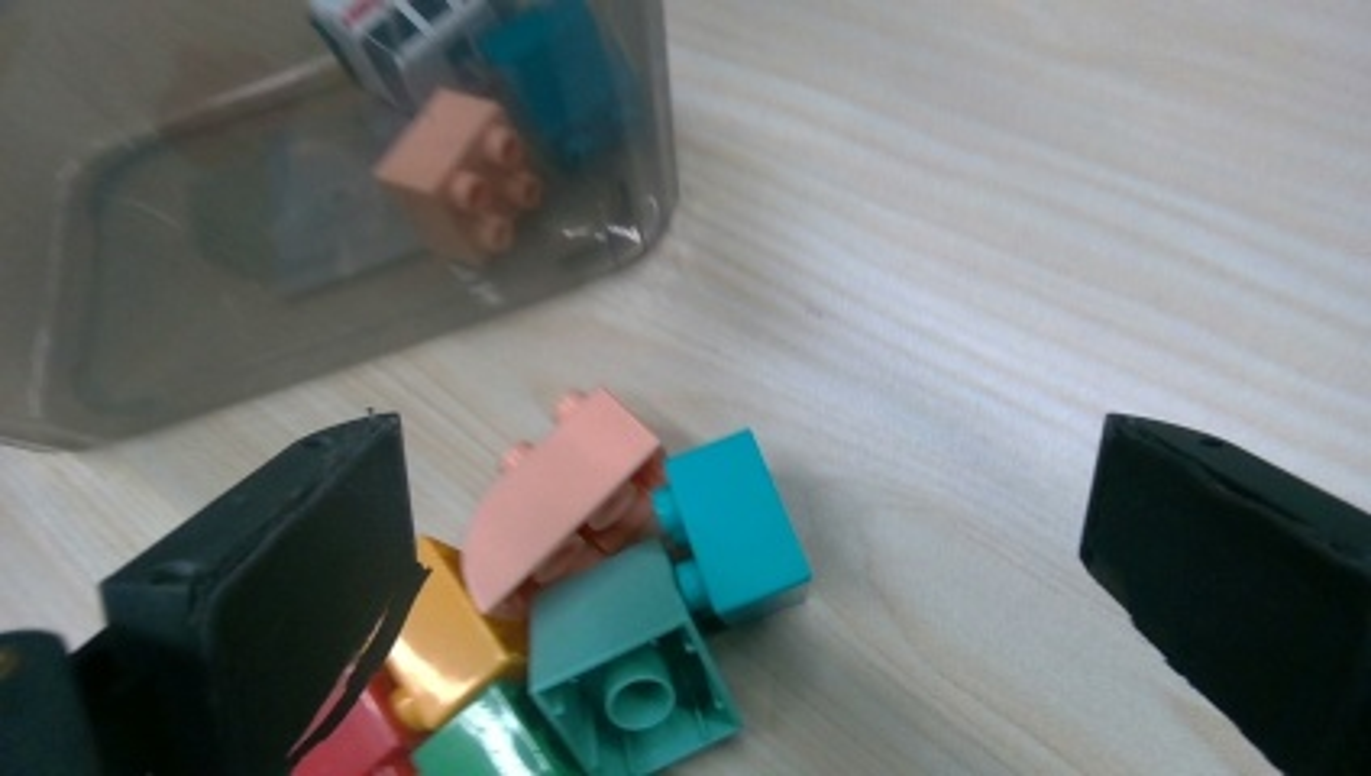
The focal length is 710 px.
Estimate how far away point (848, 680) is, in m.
0.149
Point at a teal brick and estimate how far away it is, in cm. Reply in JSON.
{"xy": [735, 525], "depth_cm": 13.4}
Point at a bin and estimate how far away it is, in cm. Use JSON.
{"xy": [160, 324], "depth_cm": 21.0}
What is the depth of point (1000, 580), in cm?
15.3
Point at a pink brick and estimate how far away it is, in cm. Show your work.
Pixel: (460, 172)
Edge pixels: (417, 224), (513, 128)
Apparent size = sqrt((513 - 417)**2 + (224 - 128)**2) = 136 px
Physical size ~ 3.6 cm
Distance from the camera = focal length * physical size / apparent size = 710 * 3.6 / 136 = 18.8 cm
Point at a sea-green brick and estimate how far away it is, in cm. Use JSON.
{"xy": [625, 657], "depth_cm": 13.5}
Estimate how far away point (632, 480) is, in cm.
15.4
